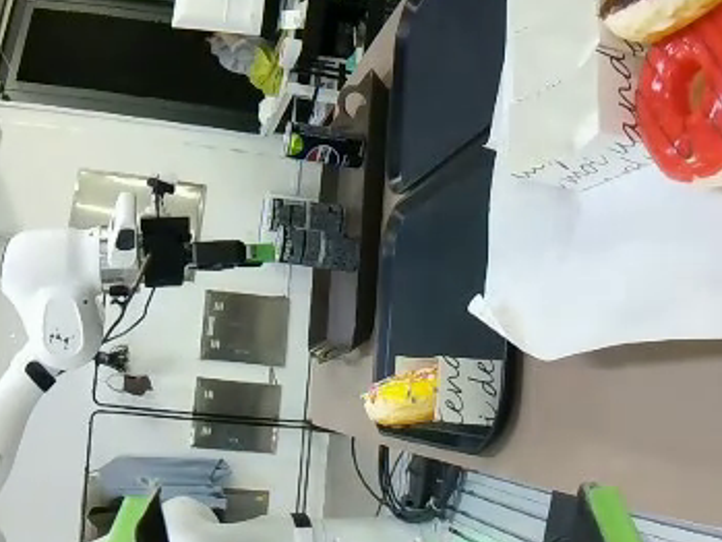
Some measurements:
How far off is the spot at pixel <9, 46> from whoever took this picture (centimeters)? 266 cm
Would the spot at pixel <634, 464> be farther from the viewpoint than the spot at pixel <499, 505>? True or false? false
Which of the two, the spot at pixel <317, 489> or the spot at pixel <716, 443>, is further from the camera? the spot at pixel <317, 489>
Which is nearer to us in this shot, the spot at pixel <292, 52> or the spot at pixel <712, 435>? the spot at pixel <712, 435>
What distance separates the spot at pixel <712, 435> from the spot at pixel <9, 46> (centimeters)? 295 cm
